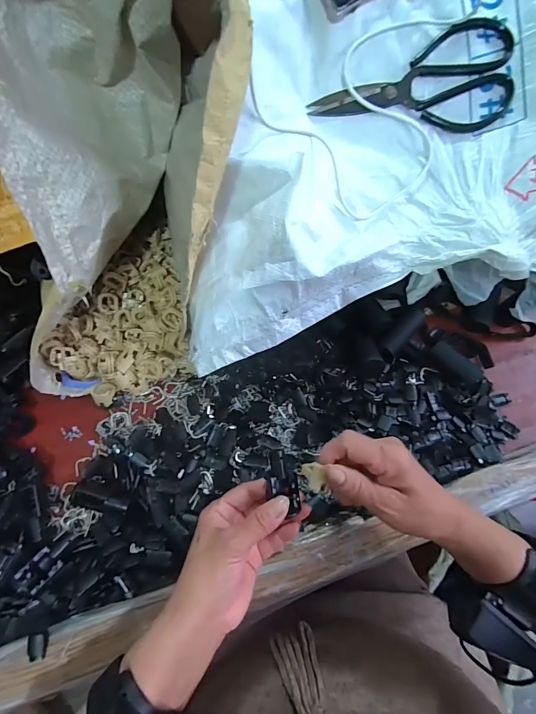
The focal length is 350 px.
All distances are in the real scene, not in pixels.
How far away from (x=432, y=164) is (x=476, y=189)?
52mm

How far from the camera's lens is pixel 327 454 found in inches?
10.68

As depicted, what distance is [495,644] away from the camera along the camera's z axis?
0.252 metres

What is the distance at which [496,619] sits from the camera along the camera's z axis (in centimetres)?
25.7

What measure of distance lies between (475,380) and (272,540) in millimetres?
300

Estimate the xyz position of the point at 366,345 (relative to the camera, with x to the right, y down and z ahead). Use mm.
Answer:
(114, -13, 404)

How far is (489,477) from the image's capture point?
37.5 cm

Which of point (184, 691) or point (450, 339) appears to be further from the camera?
point (450, 339)

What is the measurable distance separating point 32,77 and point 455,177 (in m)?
0.393

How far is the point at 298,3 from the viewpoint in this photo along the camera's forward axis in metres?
0.344

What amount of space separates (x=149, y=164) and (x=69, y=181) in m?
0.098

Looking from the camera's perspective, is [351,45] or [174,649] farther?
[351,45]

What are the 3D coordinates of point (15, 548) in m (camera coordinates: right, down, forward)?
(-0.228, 0.173, 0.315)

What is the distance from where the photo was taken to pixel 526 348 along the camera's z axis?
46.1 centimetres

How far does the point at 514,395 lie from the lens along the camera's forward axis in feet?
1.419

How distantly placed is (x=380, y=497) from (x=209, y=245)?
28.5 centimetres

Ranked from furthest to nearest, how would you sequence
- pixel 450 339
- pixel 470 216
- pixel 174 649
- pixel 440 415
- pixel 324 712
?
pixel 450 339 → pixel 440 415 → pixel 470 216 → pixel 324 712 → pixel 174 649

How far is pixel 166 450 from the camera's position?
1.231ft

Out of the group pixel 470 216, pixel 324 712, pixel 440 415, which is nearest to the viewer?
pixel 324 712

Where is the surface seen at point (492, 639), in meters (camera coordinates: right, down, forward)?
(0.163, 0.205, 0.252)

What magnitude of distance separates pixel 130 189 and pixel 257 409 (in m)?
0.258

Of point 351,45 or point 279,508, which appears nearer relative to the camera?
point 279,508

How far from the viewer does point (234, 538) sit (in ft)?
0.833
